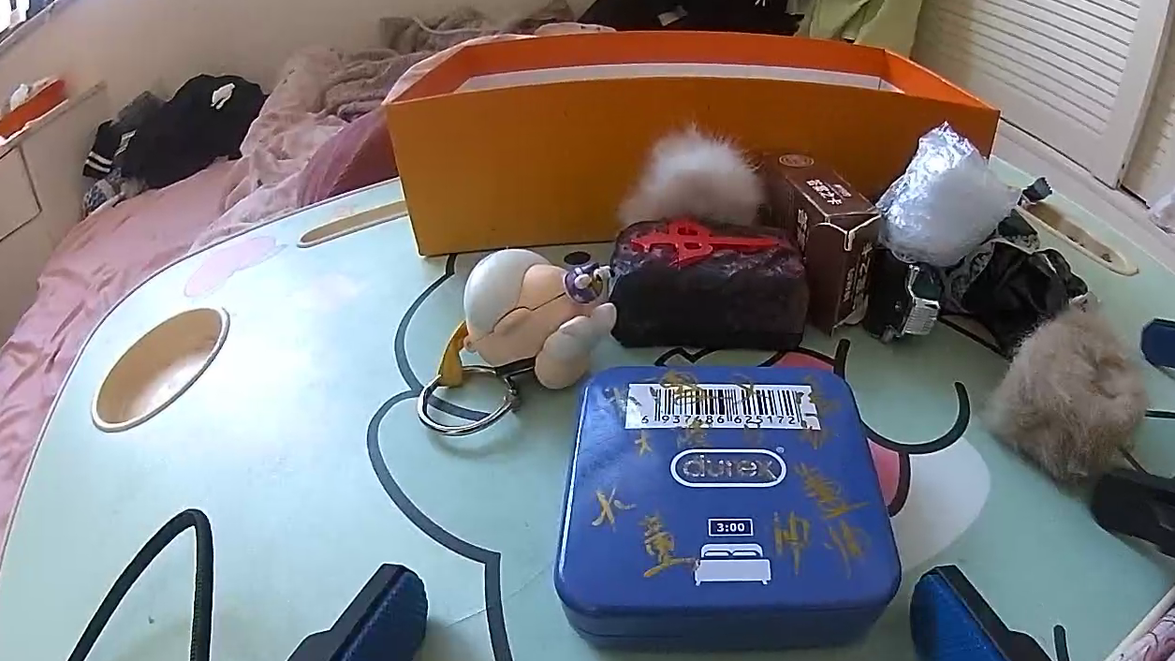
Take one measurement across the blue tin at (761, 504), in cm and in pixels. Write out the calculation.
Real span ≈ 7.0 cm
Opposite edges: (561, 509), (885, 502)
Span in pixels = sqrt((885 - 561)^2 + (509 - 502)^2) = 324 px
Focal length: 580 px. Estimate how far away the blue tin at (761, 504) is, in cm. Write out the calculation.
Depth = focal length * real span / span in pixels = 580 * 7.0 / 324 = 12.5 cm
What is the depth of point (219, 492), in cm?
13.3
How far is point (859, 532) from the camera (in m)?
0.115
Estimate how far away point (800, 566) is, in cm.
11.0
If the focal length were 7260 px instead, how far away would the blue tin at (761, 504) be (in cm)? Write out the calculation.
Depth = focal length * real span / span in pixels = 7260 * 7.0 / 324 = 156.9 cm
